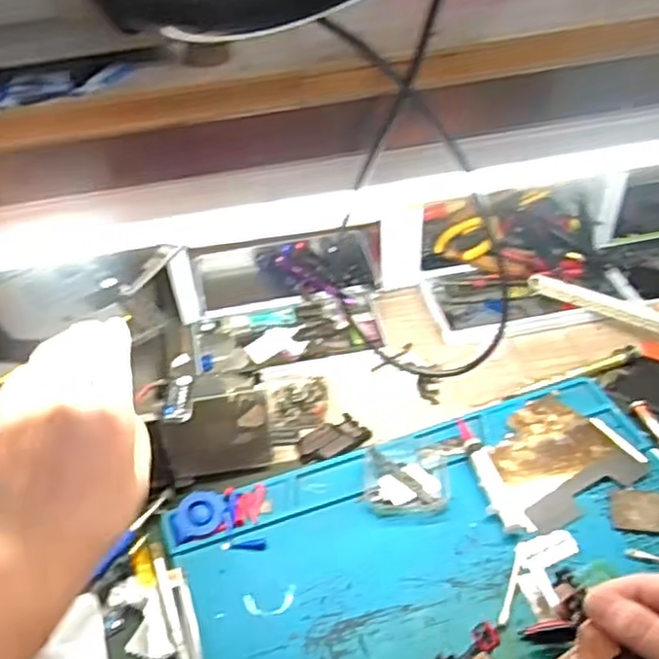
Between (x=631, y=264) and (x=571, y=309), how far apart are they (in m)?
0.106

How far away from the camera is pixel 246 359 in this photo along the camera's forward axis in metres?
0.666

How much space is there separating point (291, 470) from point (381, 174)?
0.826 feet

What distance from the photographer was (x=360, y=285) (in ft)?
2.365

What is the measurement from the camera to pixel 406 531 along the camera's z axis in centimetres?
50.5

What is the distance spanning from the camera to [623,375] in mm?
624

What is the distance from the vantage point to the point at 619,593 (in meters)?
0.362

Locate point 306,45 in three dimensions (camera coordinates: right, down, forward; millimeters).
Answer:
(-12, -139, 389)

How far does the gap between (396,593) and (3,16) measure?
397 millimetres

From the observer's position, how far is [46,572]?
334 mm

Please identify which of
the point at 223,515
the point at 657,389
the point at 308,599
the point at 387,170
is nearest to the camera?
the point at 387,170

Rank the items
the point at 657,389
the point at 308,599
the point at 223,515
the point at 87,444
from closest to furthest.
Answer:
1. the point at 87,444
2. the point at 308,599
3. the point at 223,515
4. the point at 657,389

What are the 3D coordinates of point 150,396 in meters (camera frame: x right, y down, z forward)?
(-0.130, 0.051, 0.504)

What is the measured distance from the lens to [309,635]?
0.442 metres

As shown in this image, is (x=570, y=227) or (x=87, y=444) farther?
(x=570, y=227)

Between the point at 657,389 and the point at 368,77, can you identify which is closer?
the point at 368,77

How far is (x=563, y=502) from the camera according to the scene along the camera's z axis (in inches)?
20.31

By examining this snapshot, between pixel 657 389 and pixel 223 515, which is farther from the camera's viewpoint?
pixel 657 389

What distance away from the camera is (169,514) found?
1.693 ft

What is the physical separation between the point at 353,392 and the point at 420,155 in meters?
0.284

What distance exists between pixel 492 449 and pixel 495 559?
9.4cm

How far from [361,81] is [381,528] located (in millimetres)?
297

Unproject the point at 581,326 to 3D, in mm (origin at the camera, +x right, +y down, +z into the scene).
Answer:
(234, 2, 669)
